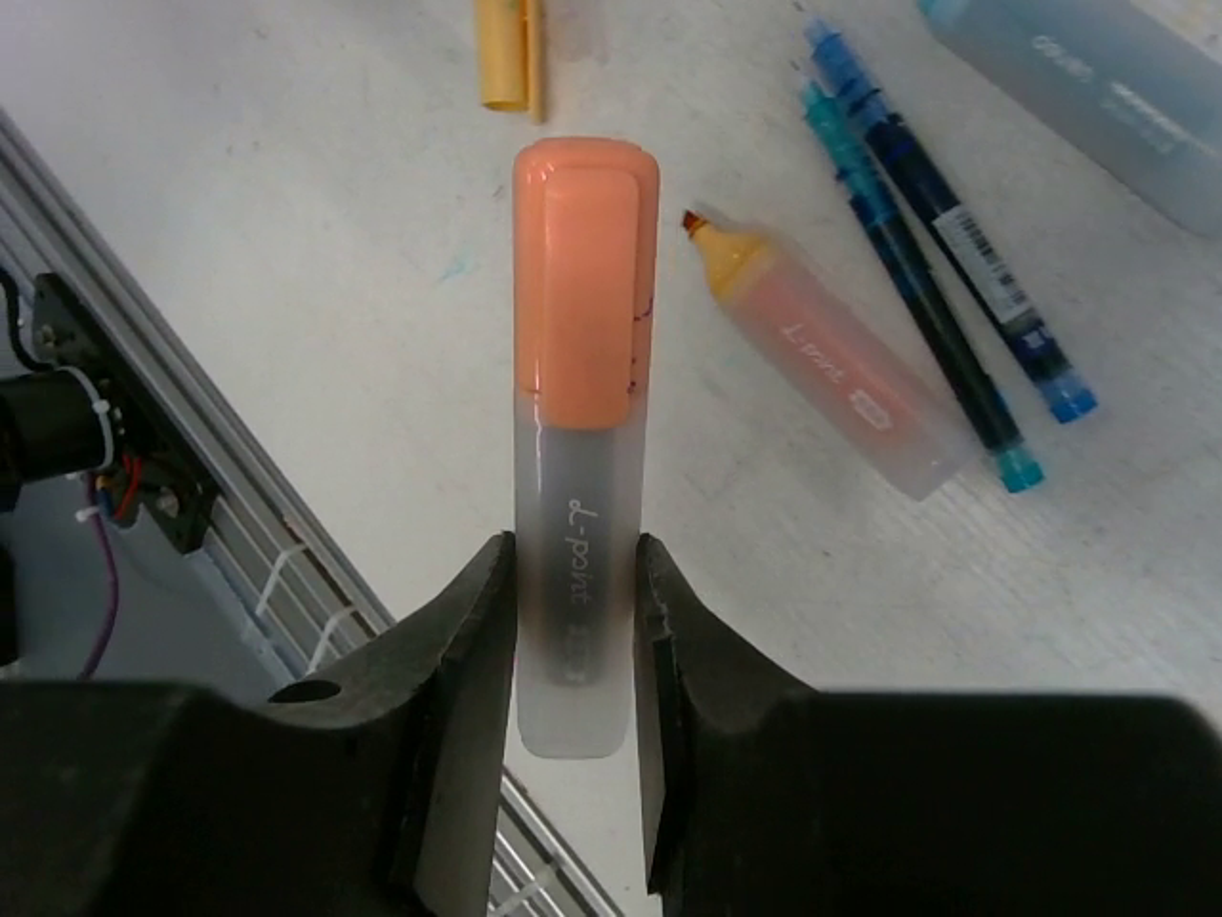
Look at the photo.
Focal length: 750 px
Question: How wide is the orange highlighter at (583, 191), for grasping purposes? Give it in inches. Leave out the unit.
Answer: 0.9

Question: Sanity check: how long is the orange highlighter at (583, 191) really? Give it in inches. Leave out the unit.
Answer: 4.5

